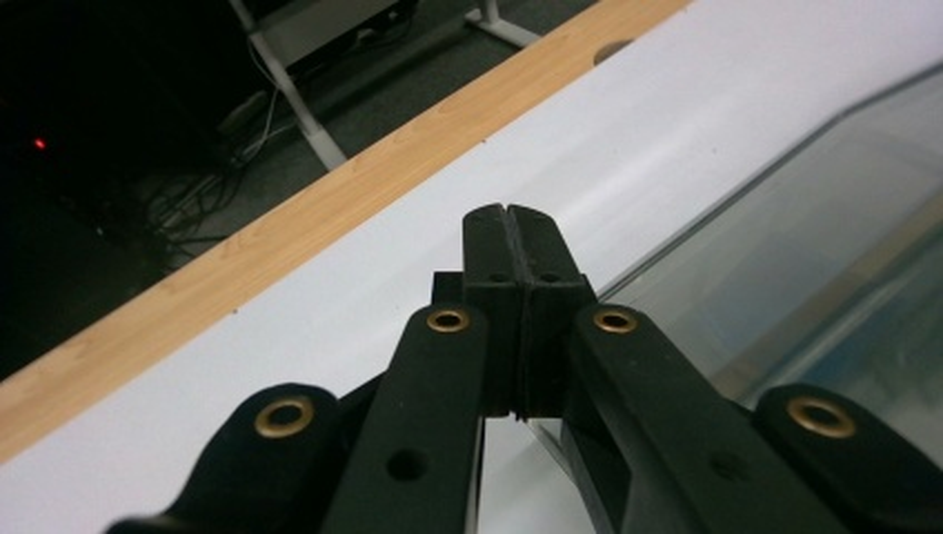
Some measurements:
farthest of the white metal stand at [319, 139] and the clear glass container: The white metal stand.
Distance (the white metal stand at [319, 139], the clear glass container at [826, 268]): 1.581 metres.
